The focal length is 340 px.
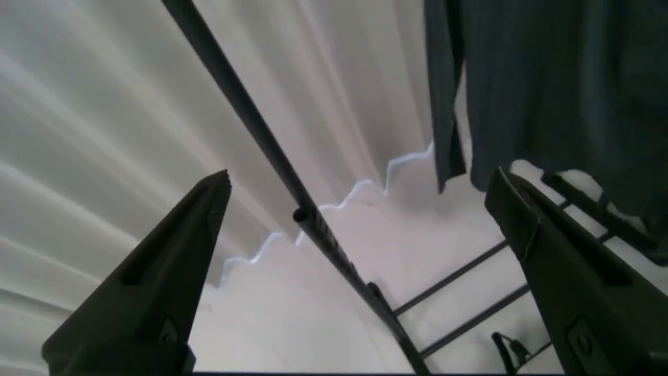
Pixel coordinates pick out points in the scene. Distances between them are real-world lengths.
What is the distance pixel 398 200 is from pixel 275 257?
1.792 feet

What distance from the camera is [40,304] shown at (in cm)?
110.2

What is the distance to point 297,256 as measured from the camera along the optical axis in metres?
1.349

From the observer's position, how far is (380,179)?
138.6cm

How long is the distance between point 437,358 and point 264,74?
0.956 meters

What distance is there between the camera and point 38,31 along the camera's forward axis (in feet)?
2.267

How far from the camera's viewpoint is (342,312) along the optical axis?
115.9 cm

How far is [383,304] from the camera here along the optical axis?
1095mm

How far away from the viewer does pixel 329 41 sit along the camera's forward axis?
0.961 metres

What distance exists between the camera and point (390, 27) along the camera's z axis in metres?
1.008

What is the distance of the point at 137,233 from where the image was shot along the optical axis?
1.082 meters

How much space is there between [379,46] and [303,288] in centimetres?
87.4

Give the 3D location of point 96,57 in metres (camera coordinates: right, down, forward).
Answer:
(-0.533, -0.300, 0.764)

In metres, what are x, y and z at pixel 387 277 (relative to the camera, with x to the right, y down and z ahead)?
(0.196, 0.303, 1.177)

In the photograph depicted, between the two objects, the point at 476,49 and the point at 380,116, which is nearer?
the point at 476,49

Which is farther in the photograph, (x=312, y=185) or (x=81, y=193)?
(x=312, y=185)

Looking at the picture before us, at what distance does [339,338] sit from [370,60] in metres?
0.901

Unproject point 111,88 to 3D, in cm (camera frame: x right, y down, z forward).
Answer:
(-53.3, -24.6, 81.7)

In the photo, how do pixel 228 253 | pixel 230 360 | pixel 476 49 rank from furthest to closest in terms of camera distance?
pixel 228 253, pixel 230 360, pixel 476 49

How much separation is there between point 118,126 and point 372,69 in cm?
75.0

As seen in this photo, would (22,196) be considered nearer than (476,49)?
No

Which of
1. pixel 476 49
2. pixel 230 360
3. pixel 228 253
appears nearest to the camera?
pixel 476 49

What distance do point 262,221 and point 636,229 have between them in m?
1.208
